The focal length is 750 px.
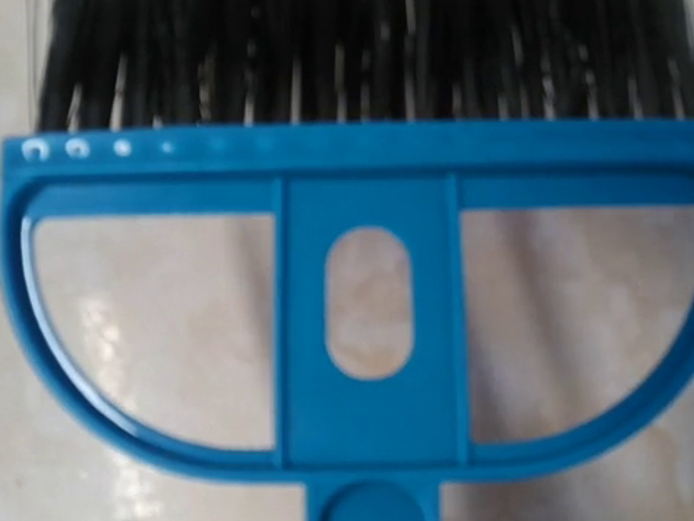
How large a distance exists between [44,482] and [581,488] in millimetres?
114

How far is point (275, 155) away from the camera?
0.10m

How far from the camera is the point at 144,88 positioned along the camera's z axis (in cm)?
10.6

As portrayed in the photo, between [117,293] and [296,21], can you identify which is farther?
[117,293]

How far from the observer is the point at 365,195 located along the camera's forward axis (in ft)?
0.34

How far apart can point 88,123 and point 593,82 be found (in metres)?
0.07

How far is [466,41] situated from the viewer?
0.340 ft

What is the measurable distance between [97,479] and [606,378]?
0.359ft

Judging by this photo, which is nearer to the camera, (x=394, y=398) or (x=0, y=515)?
(x=394, y=398)

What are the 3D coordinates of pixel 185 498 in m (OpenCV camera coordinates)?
(-0.034, 0.050, 0.151)

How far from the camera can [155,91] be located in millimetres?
108

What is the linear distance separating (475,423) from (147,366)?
0.232 feet

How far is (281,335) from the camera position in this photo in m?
0.10

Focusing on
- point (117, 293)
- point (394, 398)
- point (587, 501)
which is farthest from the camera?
point (117, 293)

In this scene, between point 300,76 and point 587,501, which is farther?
point 587,501

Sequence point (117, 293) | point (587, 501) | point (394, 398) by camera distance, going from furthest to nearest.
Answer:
point (117, 293), point (587, 501), point (394, 398)

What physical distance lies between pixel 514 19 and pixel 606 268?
0.07m

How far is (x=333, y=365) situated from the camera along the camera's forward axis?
98mm

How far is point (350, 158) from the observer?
9.8 cm

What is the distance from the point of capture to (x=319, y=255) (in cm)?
10.1

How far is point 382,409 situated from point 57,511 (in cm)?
9.4

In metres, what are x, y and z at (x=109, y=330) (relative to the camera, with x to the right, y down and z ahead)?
(-0.053, 0.016, 0.162)

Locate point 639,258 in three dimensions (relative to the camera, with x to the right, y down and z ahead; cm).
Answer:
(6.3, 0.0, 15.5)
